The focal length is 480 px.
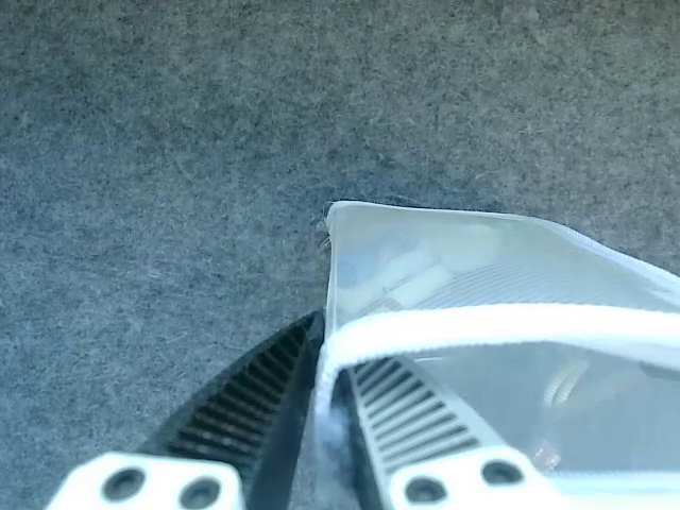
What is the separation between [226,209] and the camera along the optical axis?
0.980 feet

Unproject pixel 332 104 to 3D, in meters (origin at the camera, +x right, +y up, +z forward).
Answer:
(-0.005, 0.097, 0.305)

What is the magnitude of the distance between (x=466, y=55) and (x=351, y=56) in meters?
0.07

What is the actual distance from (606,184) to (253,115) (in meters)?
0.23

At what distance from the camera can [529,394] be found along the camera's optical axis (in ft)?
0.90

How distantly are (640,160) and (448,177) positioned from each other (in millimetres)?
123

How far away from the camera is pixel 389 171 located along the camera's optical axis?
302mm

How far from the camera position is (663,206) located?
0.30 meters

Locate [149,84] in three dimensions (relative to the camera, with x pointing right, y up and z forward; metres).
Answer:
(-0.120, 0.109, 0.305)

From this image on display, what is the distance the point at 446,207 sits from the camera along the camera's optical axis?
300 millimetres

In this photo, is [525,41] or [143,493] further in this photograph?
[525,41]

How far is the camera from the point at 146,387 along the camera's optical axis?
28.8 cm

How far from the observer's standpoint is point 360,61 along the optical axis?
30.8 centimetres

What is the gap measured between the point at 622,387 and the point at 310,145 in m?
0.24

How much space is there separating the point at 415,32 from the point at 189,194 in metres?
0.18

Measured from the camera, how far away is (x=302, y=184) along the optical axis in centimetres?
30.0

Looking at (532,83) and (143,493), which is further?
(532,83)

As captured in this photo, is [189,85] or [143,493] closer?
[143,493]

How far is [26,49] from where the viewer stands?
0.31 m

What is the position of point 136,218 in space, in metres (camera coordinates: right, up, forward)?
(-0.125, 0.024, 0.298)

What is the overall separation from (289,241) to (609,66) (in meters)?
0.24
